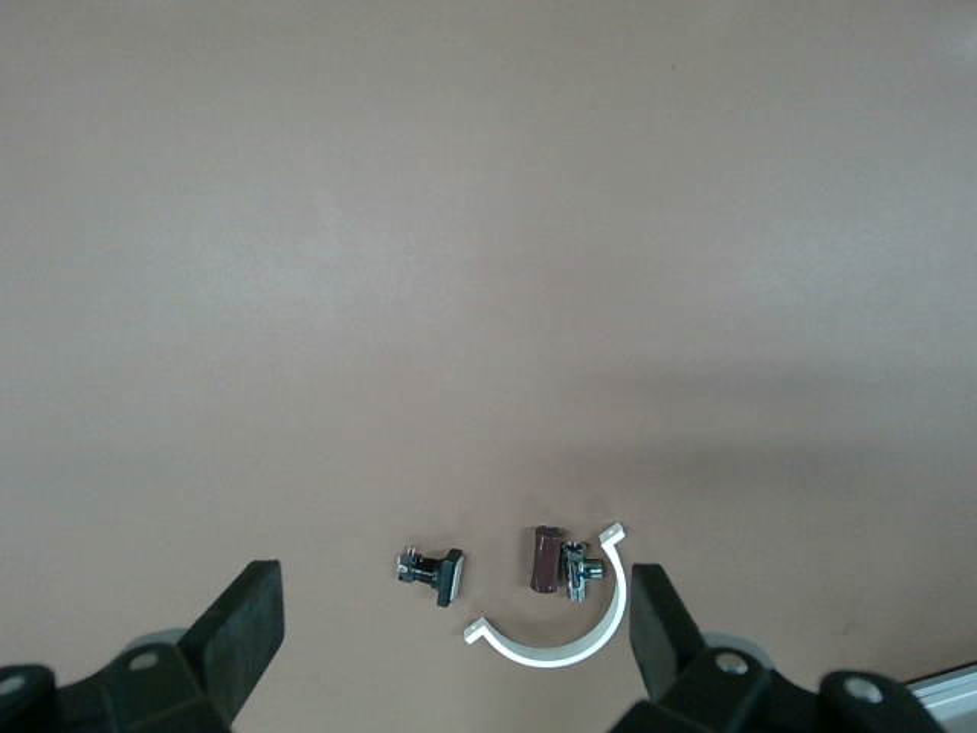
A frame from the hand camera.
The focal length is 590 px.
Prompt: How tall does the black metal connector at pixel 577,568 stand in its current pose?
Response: About 0.8 in.

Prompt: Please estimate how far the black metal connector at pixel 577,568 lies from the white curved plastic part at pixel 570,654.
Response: About 3.7 in.

